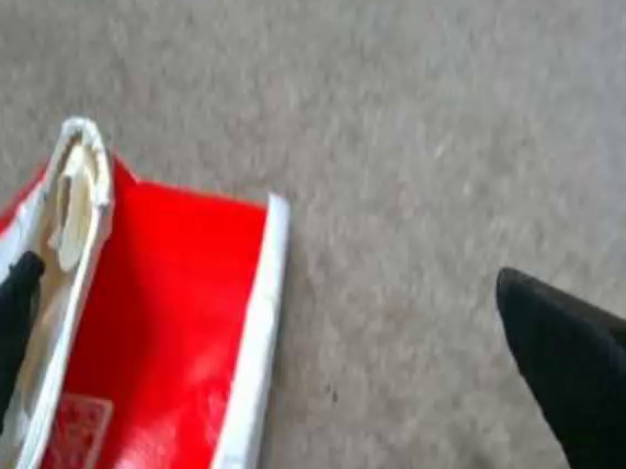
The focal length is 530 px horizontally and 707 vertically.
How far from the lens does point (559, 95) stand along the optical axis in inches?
9.99

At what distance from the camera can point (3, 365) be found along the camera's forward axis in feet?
0.31

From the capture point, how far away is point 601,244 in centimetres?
20.8

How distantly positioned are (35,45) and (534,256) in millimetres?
197

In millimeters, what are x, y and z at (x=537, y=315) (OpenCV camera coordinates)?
(44, 12, 113)

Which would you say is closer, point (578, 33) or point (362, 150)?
point (362, 150)

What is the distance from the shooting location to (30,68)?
19.6 centimetres

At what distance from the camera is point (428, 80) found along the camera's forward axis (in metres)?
0.24

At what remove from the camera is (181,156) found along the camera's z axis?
189 millimetres

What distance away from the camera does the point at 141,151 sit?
0.611 feet

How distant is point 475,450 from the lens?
0.15 meters

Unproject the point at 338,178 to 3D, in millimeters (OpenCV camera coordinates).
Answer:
(8, -15, 199)

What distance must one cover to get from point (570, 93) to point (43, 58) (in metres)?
0.22

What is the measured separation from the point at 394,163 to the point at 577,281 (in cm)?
6.9

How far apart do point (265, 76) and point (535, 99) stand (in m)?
0.12

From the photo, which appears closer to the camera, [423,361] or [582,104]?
[423,361]

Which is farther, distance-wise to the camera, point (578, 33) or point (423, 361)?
point (578, 33)
